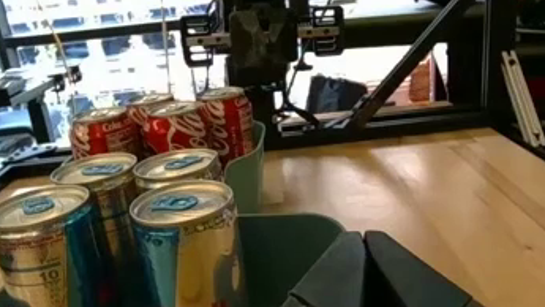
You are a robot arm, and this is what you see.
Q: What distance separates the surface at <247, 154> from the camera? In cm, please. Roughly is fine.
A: 57 centimeters.
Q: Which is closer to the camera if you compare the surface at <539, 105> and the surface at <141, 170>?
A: The surface at <141, 170>.
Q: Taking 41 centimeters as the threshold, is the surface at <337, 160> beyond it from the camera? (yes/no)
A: Yes.
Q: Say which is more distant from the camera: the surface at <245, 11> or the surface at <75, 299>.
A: The surface at <245, 11>.
